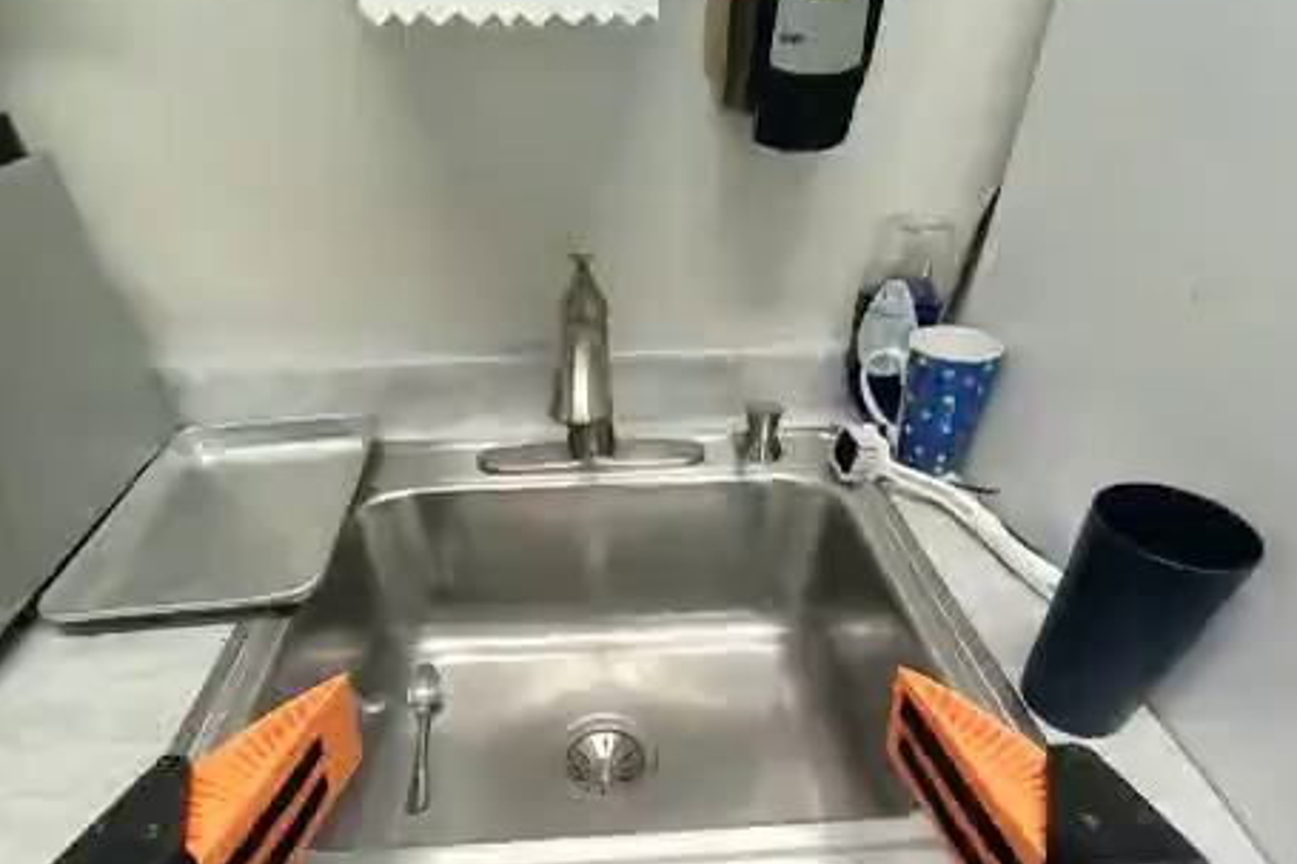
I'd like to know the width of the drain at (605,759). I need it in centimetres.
8.5
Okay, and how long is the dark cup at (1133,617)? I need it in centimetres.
17.6
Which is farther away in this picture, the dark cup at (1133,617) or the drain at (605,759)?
drain
